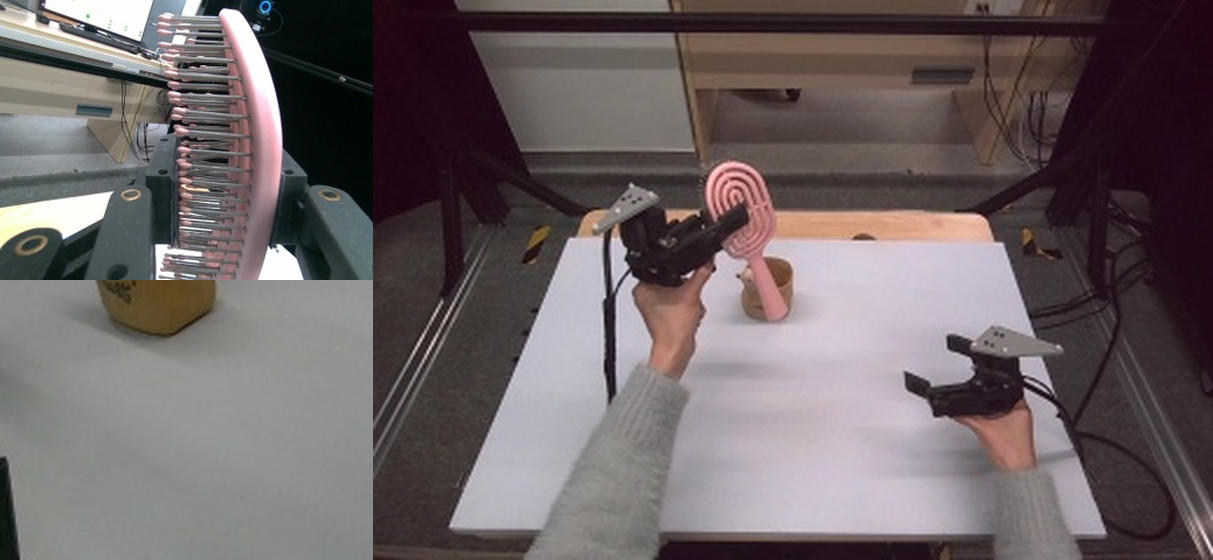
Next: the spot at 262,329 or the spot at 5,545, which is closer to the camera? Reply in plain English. That would be the spot at 5,545.
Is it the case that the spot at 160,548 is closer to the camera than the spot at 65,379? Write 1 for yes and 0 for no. 1
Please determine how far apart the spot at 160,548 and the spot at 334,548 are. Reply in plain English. They're about 2.7 inches apart.
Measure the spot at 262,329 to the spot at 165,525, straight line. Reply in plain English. Roughly 6.4 inches in a straight line.
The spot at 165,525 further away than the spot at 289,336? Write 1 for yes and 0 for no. 0
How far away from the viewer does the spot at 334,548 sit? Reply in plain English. About 7.3 inches.
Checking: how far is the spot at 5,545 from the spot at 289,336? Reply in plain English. ~10.0 inches
